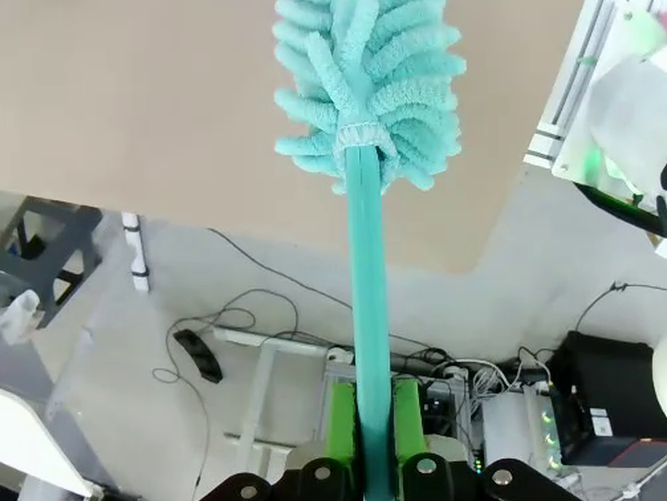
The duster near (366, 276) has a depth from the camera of 0.132 m.
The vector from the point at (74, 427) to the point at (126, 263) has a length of 2.106 m.
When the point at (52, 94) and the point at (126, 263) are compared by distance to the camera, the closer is the point at (52, 94).
